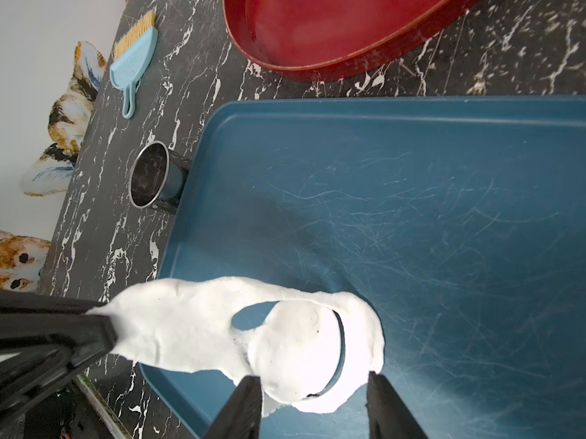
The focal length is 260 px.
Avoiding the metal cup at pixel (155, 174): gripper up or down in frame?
down
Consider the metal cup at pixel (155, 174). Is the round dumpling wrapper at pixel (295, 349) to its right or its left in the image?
right
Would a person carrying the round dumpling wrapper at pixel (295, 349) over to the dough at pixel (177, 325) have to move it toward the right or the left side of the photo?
left
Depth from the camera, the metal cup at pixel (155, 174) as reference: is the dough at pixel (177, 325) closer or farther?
closer
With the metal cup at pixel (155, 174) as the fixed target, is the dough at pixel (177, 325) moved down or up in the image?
up
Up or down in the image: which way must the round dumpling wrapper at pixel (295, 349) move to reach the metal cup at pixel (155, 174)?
up
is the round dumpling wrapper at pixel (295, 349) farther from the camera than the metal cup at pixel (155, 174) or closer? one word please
closer
